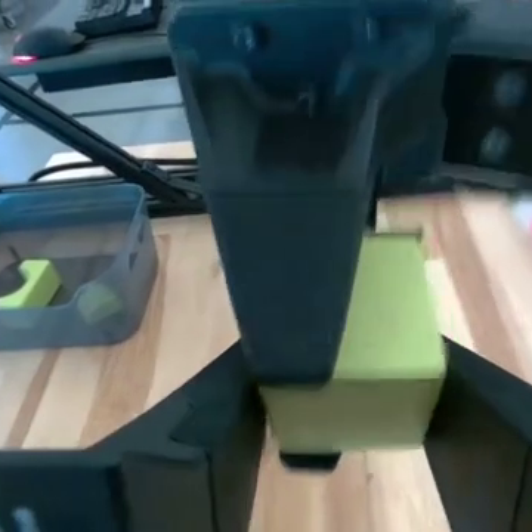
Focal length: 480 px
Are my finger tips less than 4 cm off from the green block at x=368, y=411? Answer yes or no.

Yes

